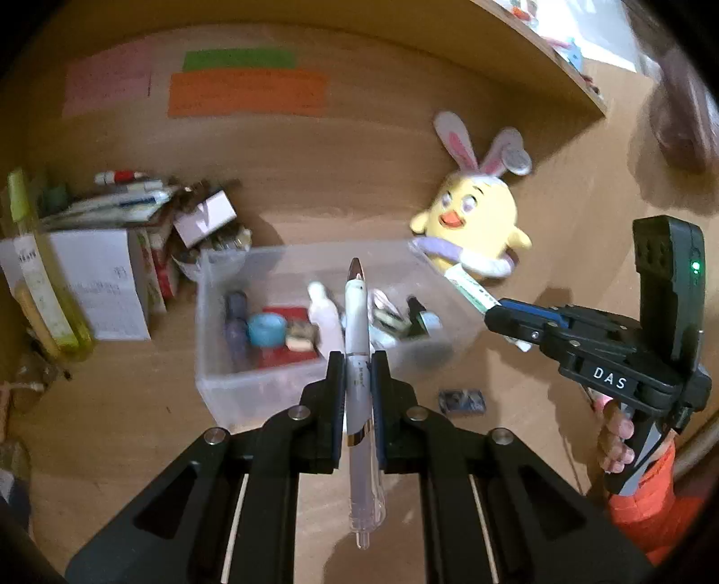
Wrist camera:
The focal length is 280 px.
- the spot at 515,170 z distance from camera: 0.362 m
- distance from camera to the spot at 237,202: 0.347 m
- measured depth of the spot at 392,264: 0.369 m
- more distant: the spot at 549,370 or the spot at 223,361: the spot at 549,370
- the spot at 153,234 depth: 0.227 m
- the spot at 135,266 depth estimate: 0.204 m
